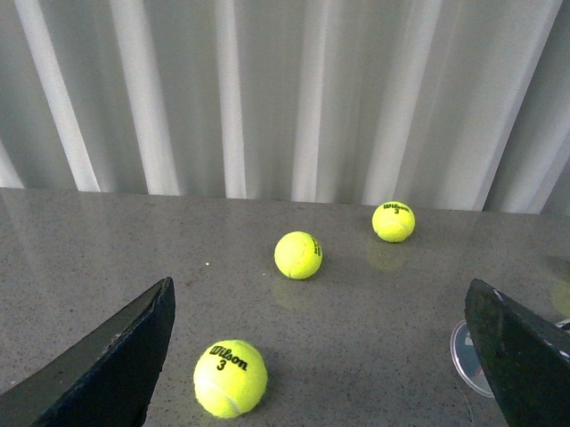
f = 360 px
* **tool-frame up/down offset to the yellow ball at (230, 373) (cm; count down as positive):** 20.5
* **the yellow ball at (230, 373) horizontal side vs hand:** left
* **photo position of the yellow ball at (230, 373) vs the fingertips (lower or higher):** lower
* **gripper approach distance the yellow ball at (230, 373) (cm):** 12.5
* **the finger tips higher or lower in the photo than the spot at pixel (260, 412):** higher
